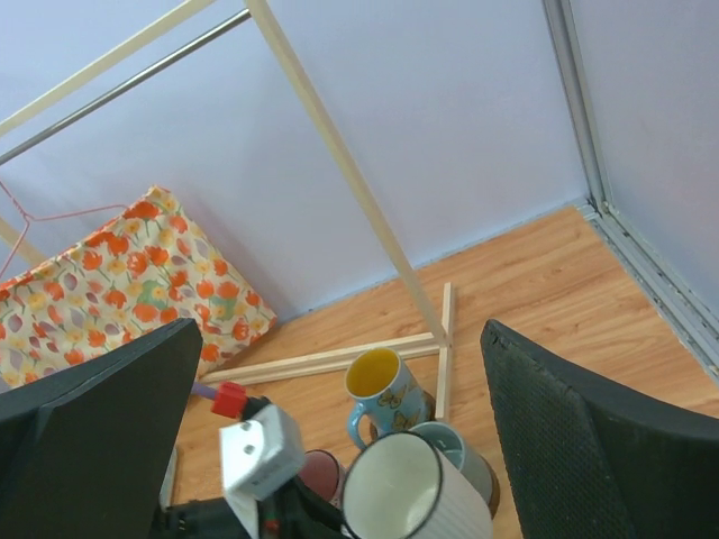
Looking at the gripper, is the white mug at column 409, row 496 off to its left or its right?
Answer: right
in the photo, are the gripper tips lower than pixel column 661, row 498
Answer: no
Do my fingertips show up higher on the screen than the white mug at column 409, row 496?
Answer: yes
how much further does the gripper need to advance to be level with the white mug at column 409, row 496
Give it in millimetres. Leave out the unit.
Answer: 28
